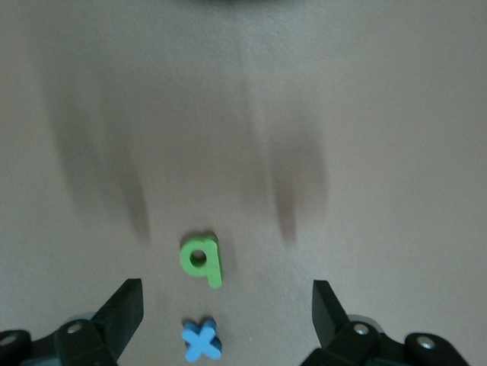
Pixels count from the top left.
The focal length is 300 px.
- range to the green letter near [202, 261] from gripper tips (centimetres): 3
